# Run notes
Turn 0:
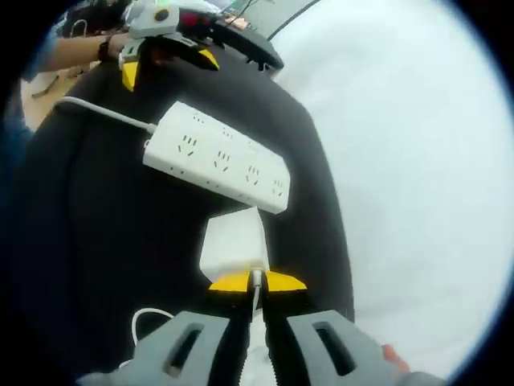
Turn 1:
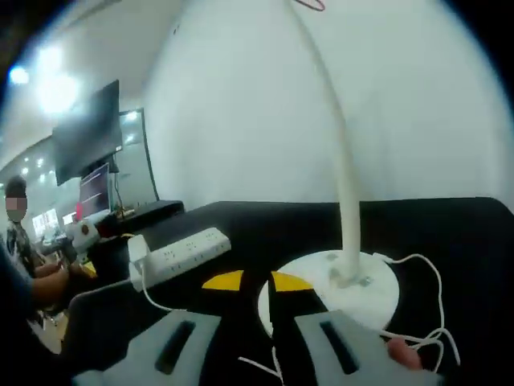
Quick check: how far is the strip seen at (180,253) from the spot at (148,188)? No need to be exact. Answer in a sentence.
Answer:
It's about 269 centimeters.
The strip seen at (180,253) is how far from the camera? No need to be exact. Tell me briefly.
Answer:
About 27 centimeters.
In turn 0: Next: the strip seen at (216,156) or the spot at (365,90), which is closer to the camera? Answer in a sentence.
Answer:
It's the strip seen at (216,156).
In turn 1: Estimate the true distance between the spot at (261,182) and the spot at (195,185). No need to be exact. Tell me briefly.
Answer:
Estimated: 64 centimeters.
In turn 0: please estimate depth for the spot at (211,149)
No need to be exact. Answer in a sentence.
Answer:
I'd estimate 19 centimeters.
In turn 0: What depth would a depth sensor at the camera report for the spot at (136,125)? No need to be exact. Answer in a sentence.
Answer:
The camera is 16 centimeters from the spot at (136,125).
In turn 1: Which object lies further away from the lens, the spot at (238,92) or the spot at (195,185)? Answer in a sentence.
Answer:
It would be the spot at (195,185).
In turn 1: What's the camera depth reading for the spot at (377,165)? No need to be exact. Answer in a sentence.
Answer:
It's about 33 centimeters away.
